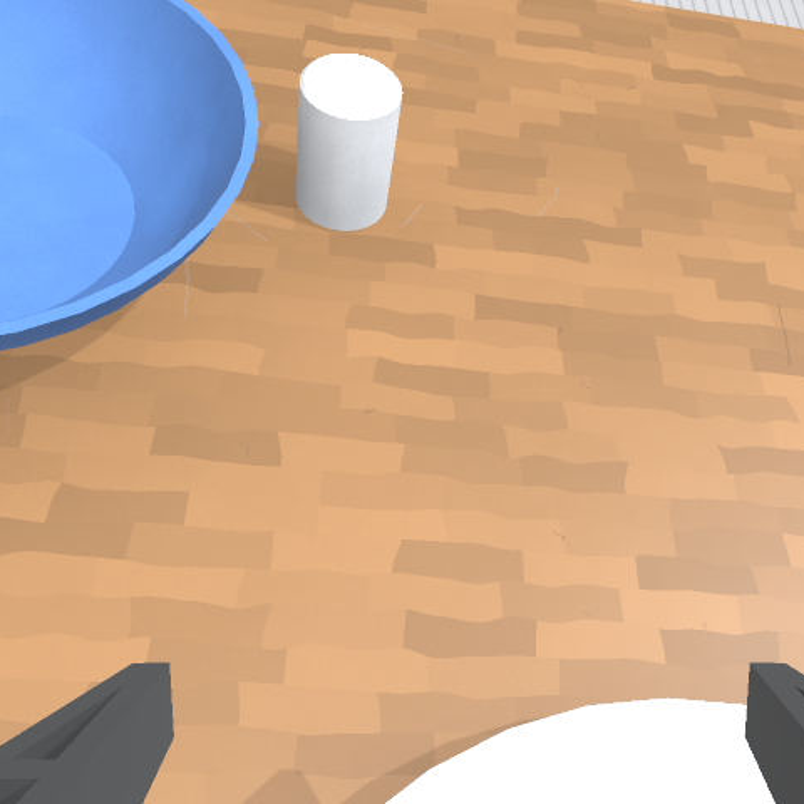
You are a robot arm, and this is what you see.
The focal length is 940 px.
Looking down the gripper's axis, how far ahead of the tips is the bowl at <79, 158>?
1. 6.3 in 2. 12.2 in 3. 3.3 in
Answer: 1. 6.3 in
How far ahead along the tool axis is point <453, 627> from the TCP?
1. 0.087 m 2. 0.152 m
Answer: 1. 0.087 m
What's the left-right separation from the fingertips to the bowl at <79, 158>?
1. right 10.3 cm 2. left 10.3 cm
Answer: 2. left 10.3 cm
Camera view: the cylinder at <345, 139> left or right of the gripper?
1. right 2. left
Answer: 2. left
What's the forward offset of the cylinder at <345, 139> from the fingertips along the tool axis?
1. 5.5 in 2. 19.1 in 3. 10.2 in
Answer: 1. 5.5 in
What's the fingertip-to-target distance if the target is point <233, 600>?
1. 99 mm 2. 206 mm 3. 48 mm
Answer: 1. 99 mm
